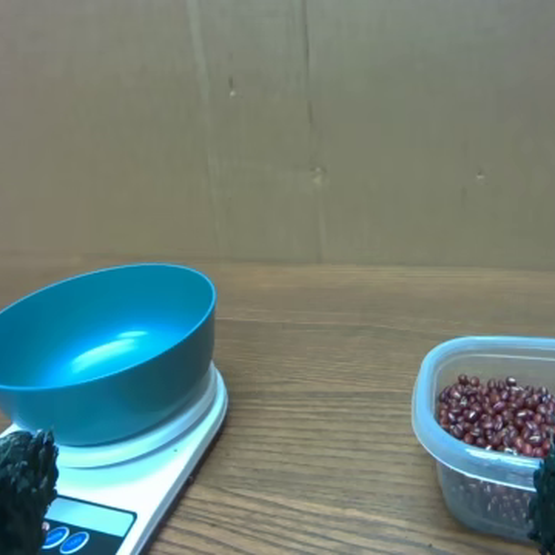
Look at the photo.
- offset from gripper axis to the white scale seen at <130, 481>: left: 0.110 m, down: 0.178 m
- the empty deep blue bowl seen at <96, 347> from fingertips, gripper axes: left: 0.174 m, down: 0.157 m, forward: 0.281 m
